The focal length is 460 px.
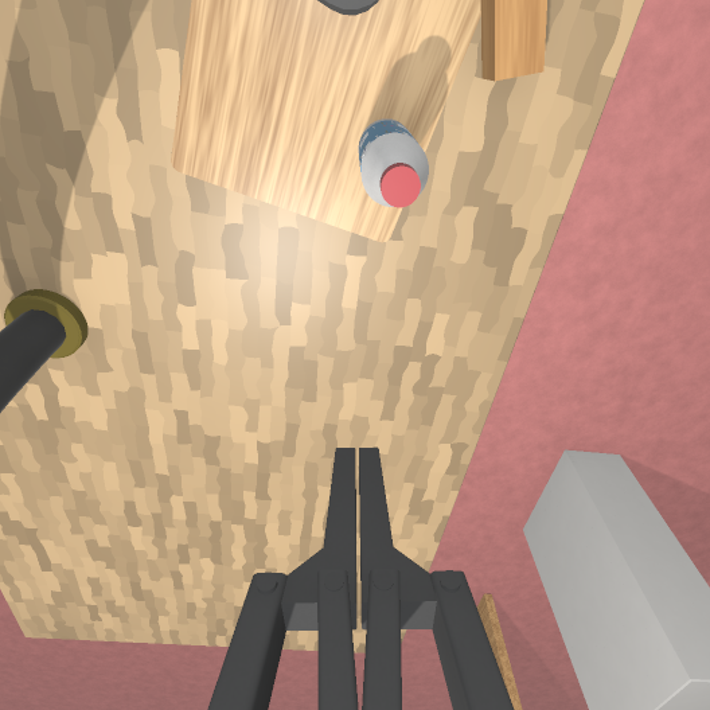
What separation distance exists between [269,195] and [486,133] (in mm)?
238

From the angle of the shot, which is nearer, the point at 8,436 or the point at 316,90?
the point at 316,90

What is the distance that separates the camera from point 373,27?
43.0cm

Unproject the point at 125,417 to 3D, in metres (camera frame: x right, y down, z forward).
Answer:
(-0.338, 0.092, 0.681)

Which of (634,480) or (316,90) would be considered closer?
(316,90)

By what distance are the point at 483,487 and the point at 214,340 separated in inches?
69.56

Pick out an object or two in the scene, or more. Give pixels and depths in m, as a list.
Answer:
- bottle (390, 163): 0.359 m
- block (513, 30): 0.394 m

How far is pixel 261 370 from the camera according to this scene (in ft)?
2.10

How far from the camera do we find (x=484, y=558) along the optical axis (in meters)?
2.38

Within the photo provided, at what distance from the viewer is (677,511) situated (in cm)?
219.3

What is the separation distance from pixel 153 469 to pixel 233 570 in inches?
11.60

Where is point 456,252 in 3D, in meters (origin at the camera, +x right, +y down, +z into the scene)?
(0.120, -0.122, 0.550)

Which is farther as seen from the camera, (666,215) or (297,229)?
(666,215)

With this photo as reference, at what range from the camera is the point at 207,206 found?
51.7 cm

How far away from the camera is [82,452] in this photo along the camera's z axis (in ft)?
2.36

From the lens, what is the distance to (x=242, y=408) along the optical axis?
675 mm

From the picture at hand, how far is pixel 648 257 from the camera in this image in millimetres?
1493

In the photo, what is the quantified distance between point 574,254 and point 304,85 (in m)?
1.28
